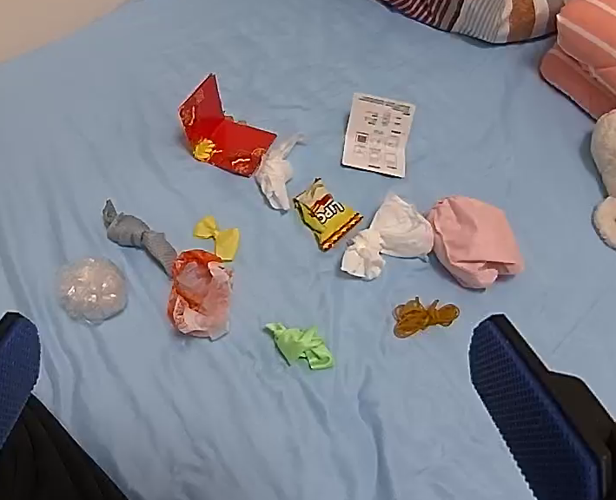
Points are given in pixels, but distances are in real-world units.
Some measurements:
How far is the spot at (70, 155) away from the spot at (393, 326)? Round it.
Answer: 0.49 m
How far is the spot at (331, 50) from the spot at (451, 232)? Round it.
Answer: 0.42 m
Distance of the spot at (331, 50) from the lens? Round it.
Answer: 0.85 m
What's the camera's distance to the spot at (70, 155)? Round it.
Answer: 0.70 m
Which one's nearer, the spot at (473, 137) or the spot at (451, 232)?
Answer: The spot at (451, 232)
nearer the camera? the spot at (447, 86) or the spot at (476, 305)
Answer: The spot at (476, 305)
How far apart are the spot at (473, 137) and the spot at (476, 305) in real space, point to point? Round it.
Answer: 0.28 m
